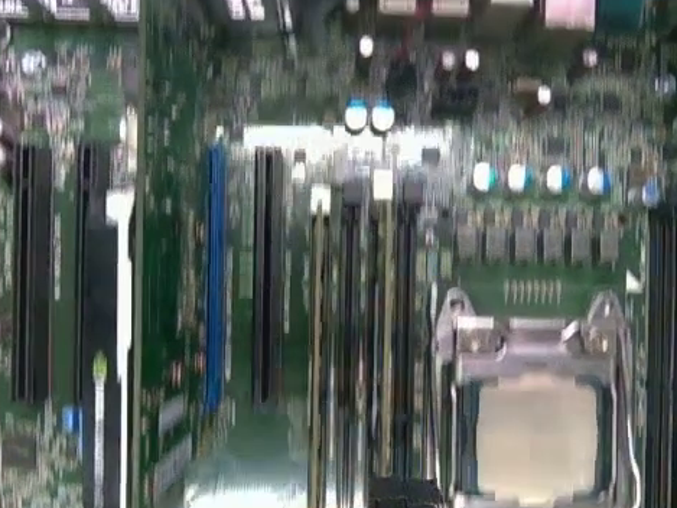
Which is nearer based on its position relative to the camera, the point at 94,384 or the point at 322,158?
the point at 94,384

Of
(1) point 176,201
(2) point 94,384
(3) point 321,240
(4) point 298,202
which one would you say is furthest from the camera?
(4) point 298,202

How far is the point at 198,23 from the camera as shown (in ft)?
0.588

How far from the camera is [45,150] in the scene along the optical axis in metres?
0.204

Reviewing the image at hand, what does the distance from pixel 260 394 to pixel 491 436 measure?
0.082 meters

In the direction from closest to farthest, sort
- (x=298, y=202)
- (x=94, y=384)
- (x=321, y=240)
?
(x=94, y=384)
(x=321, y=240)
(x=298, y=202)

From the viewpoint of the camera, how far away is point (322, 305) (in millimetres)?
203

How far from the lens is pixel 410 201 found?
0.622 feet

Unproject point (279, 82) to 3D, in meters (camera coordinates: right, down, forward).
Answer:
(-0.021, -0.061, 0.210)

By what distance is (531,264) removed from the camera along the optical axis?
0.206 meters

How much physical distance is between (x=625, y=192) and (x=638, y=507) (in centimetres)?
11.6

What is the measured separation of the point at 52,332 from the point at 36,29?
0.107m

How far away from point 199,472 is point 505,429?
0.110 m

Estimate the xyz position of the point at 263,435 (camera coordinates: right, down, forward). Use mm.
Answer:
(-27, 65, 202)

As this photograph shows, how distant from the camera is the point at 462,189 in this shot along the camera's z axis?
0.680 ft

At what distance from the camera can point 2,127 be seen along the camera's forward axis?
0.196 metres

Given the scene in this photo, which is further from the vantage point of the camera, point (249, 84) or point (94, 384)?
point (249, 84)

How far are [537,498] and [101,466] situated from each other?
0.476ft

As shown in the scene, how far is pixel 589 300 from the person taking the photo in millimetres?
205

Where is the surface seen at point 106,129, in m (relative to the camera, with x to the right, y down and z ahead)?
(-0.082, -0.044, 0.208)

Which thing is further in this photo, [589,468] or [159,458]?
[589,468]

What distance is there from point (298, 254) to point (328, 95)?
0.058 meters

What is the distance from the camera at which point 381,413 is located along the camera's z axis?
201 mm
